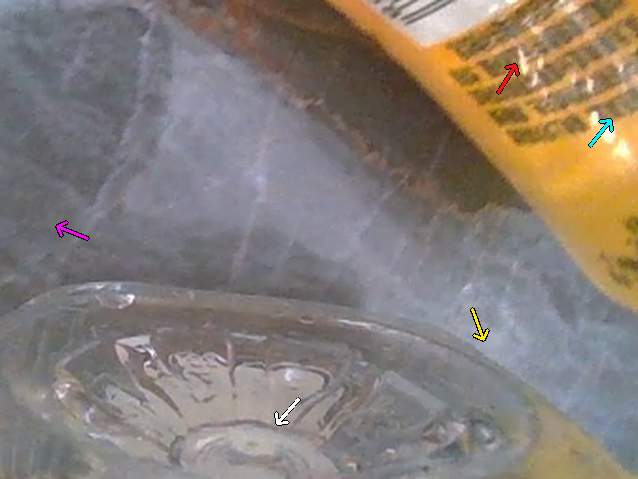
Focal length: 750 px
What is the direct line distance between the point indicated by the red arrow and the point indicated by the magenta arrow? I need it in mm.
58 mm
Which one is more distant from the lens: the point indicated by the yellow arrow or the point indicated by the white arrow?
the point indicated by the yellow arrow
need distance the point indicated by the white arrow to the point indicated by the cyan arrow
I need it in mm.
48 mm
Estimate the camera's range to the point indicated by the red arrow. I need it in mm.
63 mm
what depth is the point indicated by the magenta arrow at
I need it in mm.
91 mm
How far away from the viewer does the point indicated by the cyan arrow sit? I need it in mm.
63 mm
